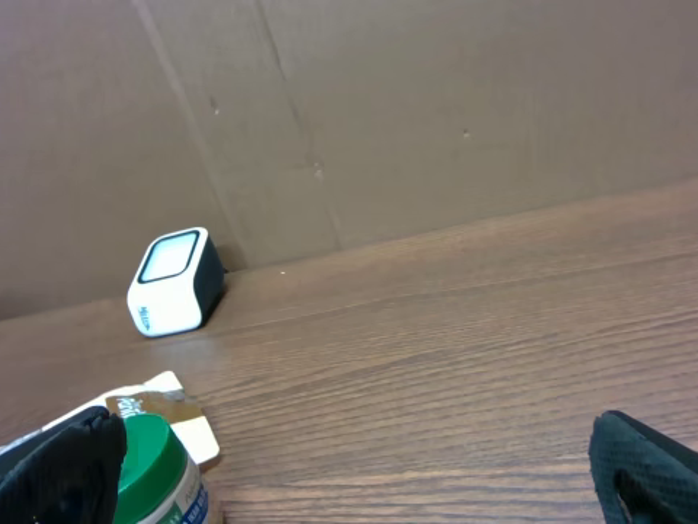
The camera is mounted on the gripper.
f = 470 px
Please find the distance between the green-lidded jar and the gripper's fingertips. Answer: 21.4 cm
